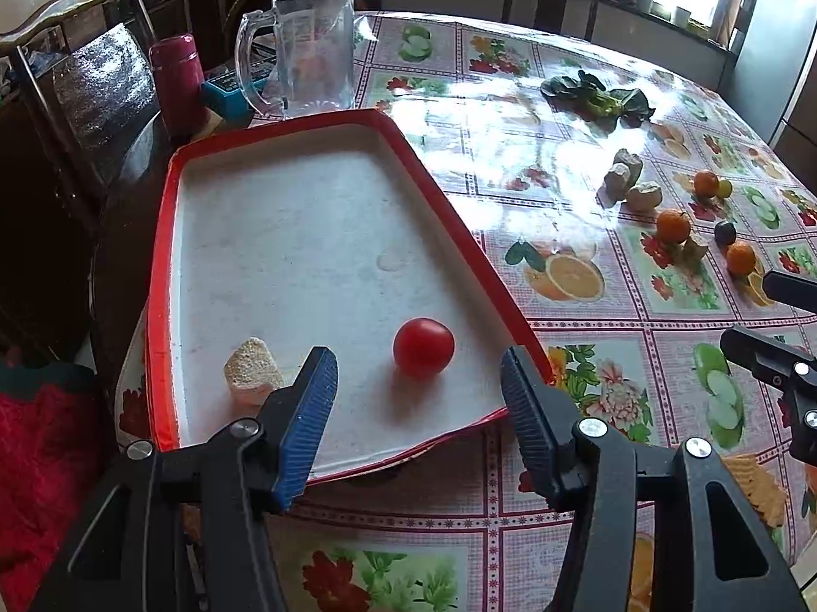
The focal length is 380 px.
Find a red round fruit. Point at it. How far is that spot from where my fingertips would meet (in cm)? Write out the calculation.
Where the fingertips would meet: at (416, 355), depth ≈ 13.1 cm
Red round fruit: at (424, 343), depth ≈ 18.9 cm
Ahead = object depth − fingertip depth = 18.9 − 13.1 = 5.8 cm
Right of the fingertips ≈ 0.4 cm
Down from the fingertips ≈ 0.9 cm
Distance = √(ahead² + right² + down²) = √(5.8² + 0.4² + 0.9²) = 5.9 cm
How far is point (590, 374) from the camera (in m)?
0.21
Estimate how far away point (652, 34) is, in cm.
127.5
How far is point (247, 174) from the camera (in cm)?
30.8
